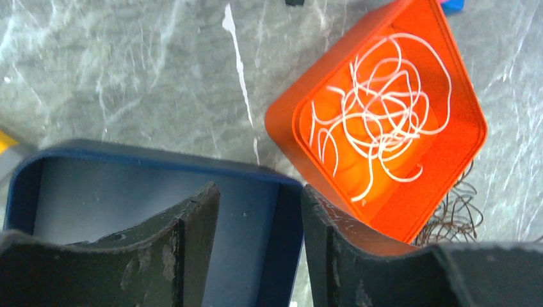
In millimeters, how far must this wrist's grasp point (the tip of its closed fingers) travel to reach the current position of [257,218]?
118

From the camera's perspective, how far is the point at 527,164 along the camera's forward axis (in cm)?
46.4

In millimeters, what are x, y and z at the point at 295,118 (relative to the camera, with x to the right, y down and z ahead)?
(18, -27, 203)

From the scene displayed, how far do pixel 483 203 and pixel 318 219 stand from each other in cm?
45.5

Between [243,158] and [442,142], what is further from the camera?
[442,142]

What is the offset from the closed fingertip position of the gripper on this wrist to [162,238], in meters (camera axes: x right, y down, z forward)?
(-0.023, 0.005, -0.074)

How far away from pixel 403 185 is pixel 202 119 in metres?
0.24

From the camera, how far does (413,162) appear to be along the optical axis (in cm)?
33.7

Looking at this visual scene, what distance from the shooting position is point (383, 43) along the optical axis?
0.29m

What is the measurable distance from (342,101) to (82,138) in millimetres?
225

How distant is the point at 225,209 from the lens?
246 mm

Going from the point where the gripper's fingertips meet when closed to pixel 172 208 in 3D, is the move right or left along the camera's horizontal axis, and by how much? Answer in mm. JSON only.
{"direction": "left", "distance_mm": 31}

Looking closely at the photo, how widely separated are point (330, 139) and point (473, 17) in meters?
0.27

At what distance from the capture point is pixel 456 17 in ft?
1.11

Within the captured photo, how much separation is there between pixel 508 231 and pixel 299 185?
474mm

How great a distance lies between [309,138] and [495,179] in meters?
0.36

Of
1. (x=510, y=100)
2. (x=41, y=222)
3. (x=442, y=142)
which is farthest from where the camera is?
(x=510, y=100)

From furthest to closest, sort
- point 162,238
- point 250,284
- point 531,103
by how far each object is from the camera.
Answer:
point 531,103 > point 250,284 > point 162,238

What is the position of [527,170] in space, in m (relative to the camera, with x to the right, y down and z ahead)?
(0.439, 0.026, 0.467)

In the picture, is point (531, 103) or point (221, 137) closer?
point (221, 137)

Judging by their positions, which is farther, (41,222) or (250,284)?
(250,284)

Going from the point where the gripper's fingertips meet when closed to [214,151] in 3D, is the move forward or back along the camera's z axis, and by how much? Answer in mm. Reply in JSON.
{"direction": "forward", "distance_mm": 87}

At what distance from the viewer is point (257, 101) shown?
24.6cm

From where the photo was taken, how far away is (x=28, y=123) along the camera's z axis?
0.595 ft

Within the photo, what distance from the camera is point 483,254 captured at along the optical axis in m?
0.03

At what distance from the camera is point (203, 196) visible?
11.8cm

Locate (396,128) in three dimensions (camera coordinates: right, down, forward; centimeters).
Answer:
(13.8, -3.0, 30.2)
